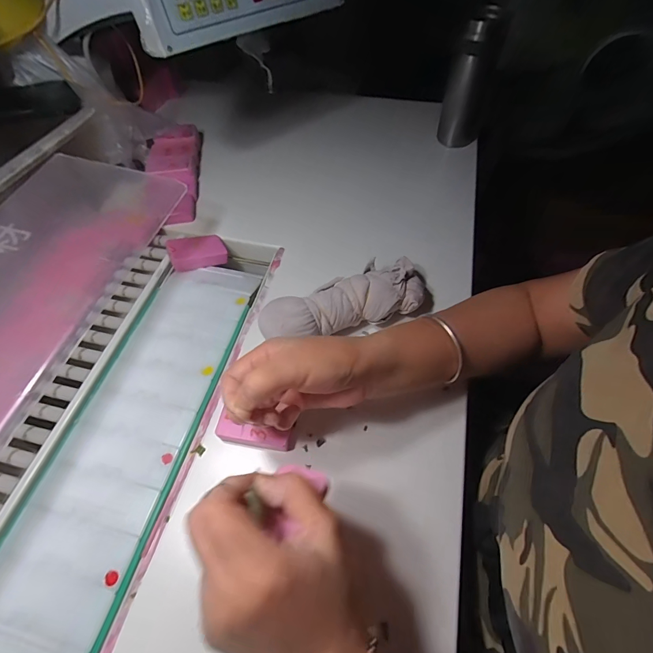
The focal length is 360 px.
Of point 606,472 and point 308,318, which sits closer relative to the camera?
point 606,472

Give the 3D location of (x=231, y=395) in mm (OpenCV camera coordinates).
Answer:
(-73, 52, 277)

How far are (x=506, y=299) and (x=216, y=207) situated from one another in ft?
1.442

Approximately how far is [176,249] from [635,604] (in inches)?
20.01

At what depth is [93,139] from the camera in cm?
49.1

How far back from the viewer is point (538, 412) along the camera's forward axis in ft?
0.889

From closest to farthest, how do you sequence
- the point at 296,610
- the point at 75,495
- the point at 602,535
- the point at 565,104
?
the point at 296,610 → the point at 602,535 → the point at 75,495 → the point at 565,104

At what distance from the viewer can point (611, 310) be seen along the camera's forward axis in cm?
26.6

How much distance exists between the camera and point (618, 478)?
0.208 m

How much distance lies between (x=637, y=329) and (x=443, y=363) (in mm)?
130

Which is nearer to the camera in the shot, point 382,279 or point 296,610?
point 296,610

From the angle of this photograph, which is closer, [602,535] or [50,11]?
[602,535]

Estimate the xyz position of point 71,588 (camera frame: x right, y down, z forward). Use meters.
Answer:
(-0.205, 0.210, 0.292)

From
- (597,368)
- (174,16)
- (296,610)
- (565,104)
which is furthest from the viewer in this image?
(565,104)

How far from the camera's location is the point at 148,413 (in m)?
0.371

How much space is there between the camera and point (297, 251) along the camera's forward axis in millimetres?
991

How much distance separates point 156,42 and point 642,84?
0.871 meters

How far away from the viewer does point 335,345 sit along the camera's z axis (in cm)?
27.6

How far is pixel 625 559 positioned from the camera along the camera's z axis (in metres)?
0.192

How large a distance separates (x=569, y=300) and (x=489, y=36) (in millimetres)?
431

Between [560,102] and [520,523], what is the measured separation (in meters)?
0.880

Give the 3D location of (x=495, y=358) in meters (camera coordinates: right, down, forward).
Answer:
(0.159, 0.030, 0.343)

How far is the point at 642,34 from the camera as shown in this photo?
622 mm
